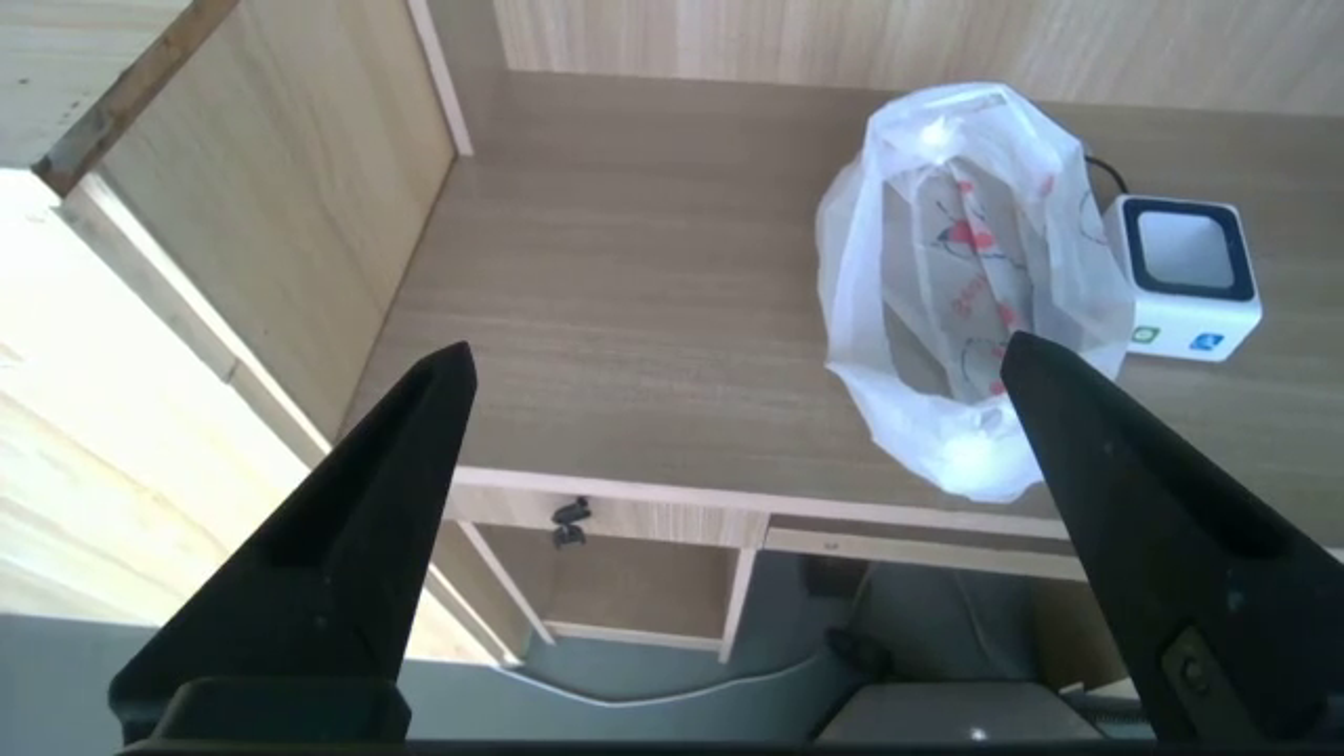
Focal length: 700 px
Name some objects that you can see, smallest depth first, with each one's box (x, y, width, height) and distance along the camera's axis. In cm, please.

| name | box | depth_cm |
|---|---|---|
| white electronic device | [1105, 195, 157, 166] | 52.0 |
| white plastic bag | [817, 84, 317, 418] | 61.3 |

